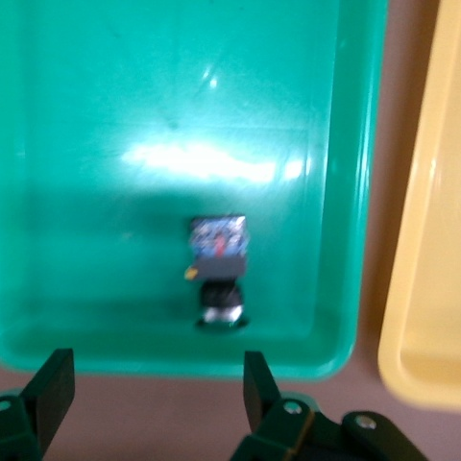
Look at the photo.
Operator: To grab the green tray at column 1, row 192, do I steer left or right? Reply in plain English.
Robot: Aligning the TCP with the green tray at column 1, row 192 requires a shift to the left.
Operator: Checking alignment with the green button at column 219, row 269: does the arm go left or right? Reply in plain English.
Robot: To reach the green button at column 219, row 269, the hand has to go right.
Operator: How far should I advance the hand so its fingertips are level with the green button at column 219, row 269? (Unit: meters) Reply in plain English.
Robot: The approach depth from the fingertips to the green button at column 219, row 269 is about 0.07 meters.
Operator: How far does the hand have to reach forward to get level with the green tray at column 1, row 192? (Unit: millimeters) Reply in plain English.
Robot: Moving straight along its axis, the tool tip reaches the level of the green tray at column 1, row 192 after 91 millimeters.
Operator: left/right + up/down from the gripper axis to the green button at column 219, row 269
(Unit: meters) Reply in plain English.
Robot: In the tool frame, pointing the fingers straight at the green button at column 219, row 269 calls for a shift of 0.03 meters to the right and 0.03 meters up.
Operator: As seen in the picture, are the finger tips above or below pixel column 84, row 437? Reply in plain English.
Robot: The finger tips appear above pixel column 84, row 437 in the picture.
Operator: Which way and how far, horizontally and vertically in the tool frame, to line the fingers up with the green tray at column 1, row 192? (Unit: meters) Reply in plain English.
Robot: The in-plane displacement from the gripper axis to the green tray at column 1, row 192 amounts to 0.11 meters to the left and 0.08 meters up.
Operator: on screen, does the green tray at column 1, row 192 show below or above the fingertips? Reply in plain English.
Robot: The green tray at column 1, row 192 appears above the fingertips in the camera image.
